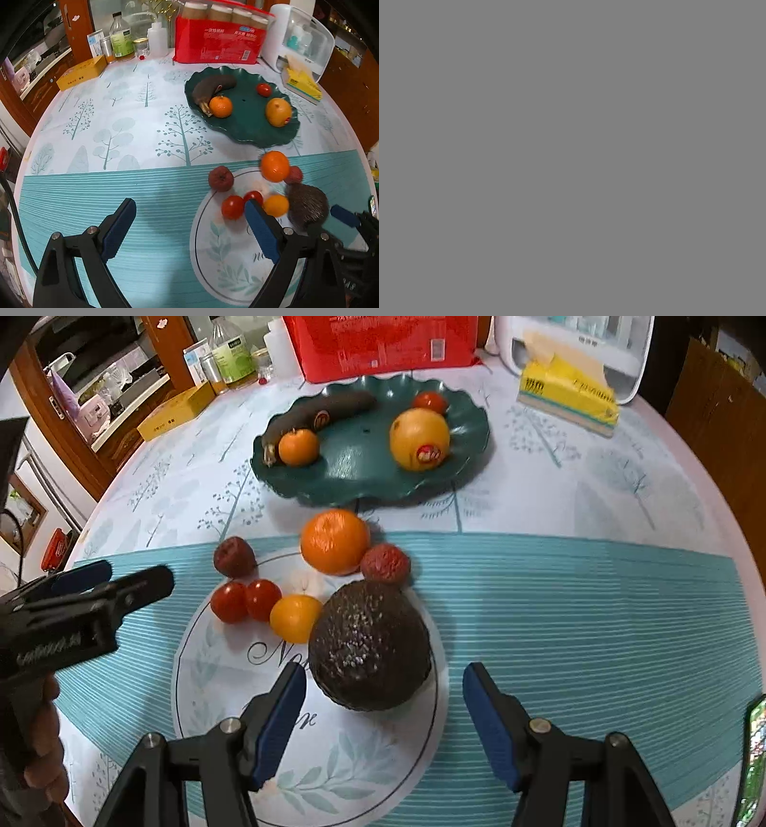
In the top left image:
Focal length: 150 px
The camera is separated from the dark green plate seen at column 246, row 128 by twenty-three centimetres.
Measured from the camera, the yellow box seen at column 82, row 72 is thirty-one centimetres away.
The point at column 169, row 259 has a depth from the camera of fourteen centimetres.
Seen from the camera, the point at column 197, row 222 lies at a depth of sixteen centimetres.
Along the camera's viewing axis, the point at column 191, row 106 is twenty-two centimetres out.
